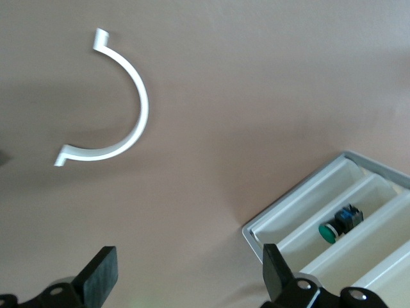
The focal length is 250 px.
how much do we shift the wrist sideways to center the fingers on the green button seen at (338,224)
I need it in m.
right 0.250 m

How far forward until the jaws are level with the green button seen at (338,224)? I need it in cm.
approximately 28.2 cm

